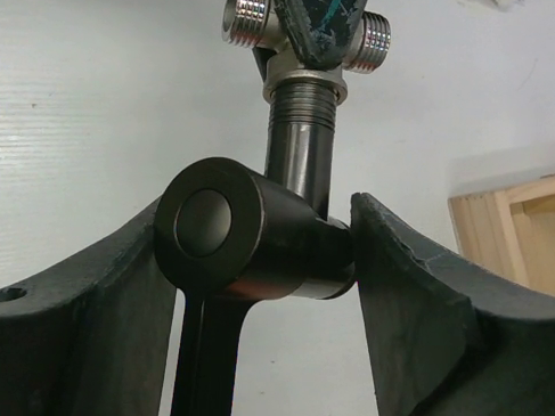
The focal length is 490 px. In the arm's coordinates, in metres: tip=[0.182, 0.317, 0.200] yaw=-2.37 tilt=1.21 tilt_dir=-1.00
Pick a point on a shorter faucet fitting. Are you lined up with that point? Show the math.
Shorter faucet fitting: pixel (247, 230)
Going straight down, the gripper lands at: (266, 201)
Offset right in the image: about -0.022 m
Offset up in the image: about -0.012 m
Image right, in the arm's axes = (cos(yaw), sin(yaw)) = (cos(-2.37), sin(-2.37)) = (-0.717, -0.697)
Image up, in the arm's axes = (-sin(yaw), cos(yaw)) = (0.697, -0.717)
Move = offset right * image right + offset up * image up = -0.022 * (-0.717, -0.697) + (-0.012) * (0.697, -0.717) = (0.007, 0.024) m
Goal = tip + move = (0.182, 0.317) + (0.007, 0.024) = (0.189, 0.341) m
Length of the move = sqrt(0.007^2 + 0.024^2) = 0.025 m
Lined up (within 0.02 m)? 0.025 >= 0.02, so no
